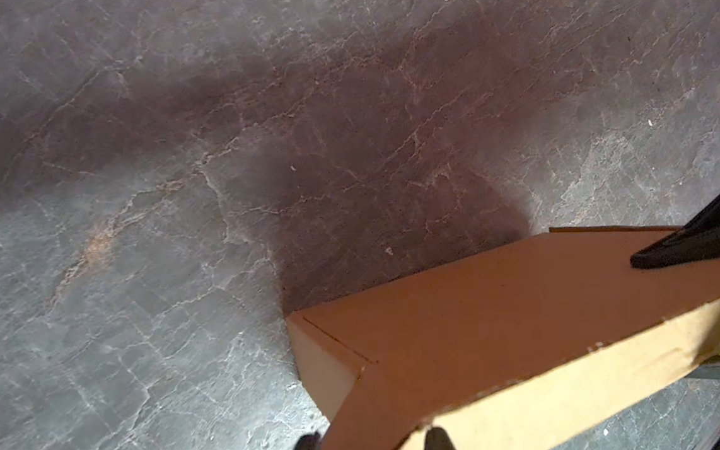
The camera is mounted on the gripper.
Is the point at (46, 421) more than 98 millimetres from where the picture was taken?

yes

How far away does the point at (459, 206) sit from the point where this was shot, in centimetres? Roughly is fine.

30 centimetres

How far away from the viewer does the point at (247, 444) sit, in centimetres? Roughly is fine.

24 centimetres

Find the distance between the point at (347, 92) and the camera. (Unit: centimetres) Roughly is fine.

28 centimetres

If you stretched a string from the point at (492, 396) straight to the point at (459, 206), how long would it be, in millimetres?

200 millimetres

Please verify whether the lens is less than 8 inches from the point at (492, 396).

yes

